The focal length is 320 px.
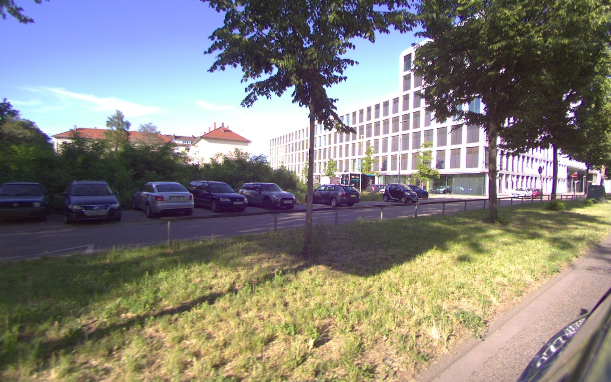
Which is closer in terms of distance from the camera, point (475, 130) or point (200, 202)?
point (200, 202)

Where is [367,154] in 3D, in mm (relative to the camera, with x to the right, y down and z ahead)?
(11857, -5735, 56630)

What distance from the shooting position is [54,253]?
645cm

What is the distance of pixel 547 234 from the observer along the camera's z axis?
31.1ft

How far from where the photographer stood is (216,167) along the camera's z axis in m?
33.2

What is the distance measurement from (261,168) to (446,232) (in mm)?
25743

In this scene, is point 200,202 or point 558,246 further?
point 200,202

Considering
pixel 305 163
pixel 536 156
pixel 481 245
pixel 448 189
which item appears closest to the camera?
pixel 481 245

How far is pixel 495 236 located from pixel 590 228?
4.56m

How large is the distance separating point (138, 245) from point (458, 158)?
4820cm

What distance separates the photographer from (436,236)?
8.24 metres

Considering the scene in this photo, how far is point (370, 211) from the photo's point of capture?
17.7 m

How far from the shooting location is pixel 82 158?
19.1 metres

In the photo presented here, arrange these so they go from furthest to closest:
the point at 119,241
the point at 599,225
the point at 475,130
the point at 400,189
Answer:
1. the point at 475,130
2. the point at 400,189
3. the point at 599,225
4. the point at 119,241

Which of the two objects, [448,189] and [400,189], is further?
[448,189]

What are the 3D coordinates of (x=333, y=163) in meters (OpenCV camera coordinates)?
(6.93, -4.98, 68.34)

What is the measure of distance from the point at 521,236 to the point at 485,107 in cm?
629

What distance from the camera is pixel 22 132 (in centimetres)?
7934

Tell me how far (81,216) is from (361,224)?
31.8ft

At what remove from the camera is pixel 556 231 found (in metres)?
9.90

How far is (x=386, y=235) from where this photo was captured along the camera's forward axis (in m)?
8.21

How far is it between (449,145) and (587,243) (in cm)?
4308

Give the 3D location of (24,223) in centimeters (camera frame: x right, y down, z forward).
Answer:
(-989, 123, 1127)
